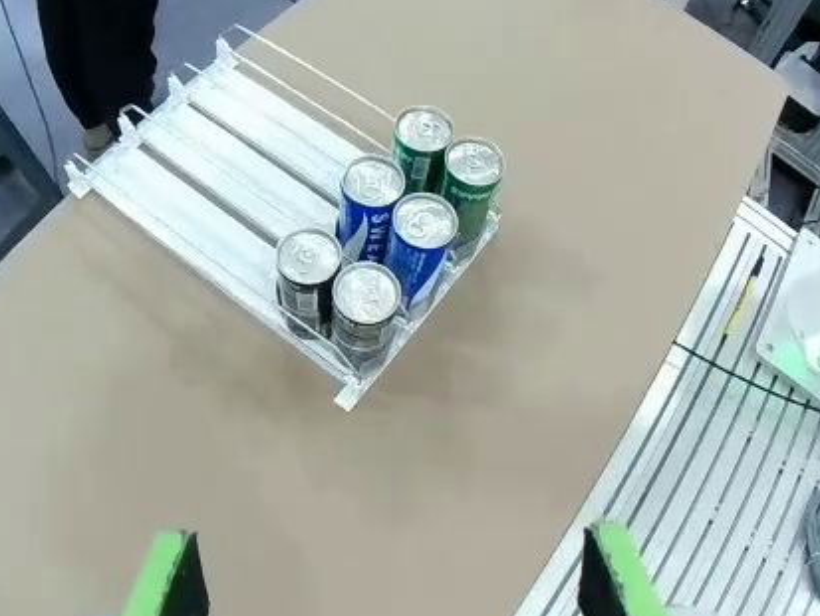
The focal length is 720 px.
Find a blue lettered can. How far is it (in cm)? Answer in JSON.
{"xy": [423, 221], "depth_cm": 55.9}
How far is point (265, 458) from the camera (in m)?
0.611
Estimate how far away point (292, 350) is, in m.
0.653
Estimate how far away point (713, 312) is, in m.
0.871
